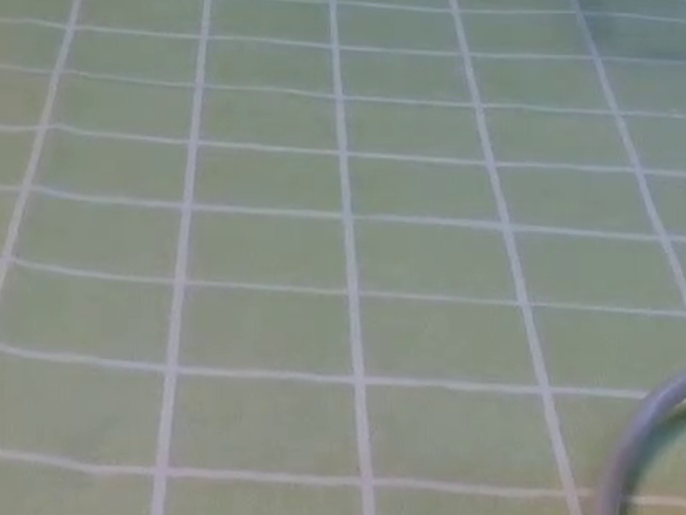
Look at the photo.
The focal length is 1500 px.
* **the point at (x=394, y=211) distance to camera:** 46 cm
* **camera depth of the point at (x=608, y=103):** 53 cm
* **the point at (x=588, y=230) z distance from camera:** 46 cm
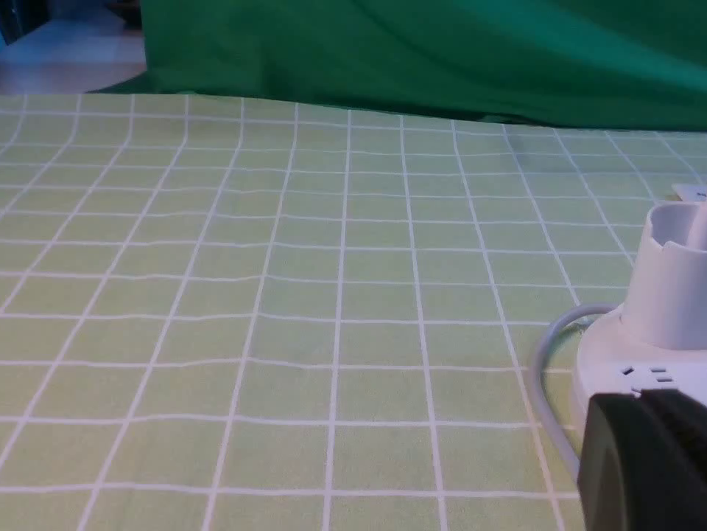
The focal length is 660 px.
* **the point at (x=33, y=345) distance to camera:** 38 cm
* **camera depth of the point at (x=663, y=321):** 31 cm
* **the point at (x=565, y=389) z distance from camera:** 34 cm
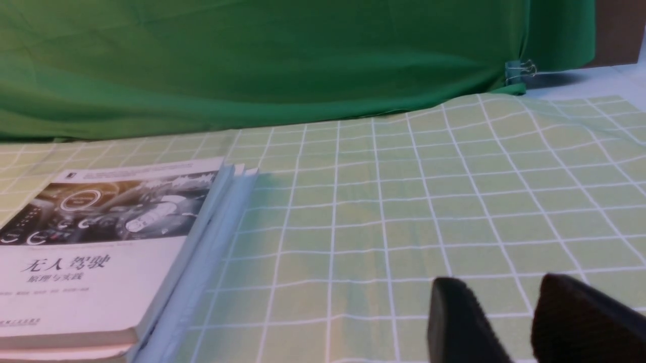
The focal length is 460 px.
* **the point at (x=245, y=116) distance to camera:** 61 cm
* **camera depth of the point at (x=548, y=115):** 50 cm
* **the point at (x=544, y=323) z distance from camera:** 11 cm
